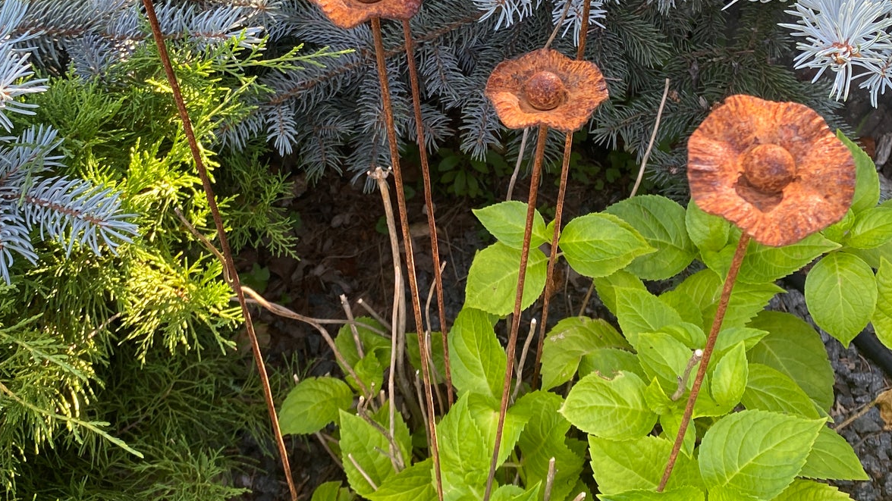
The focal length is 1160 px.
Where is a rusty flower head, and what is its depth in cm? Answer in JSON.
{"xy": [770, 170], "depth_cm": 47.0}
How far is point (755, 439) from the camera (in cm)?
62.5
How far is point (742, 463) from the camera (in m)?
0.626
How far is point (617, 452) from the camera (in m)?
0.651
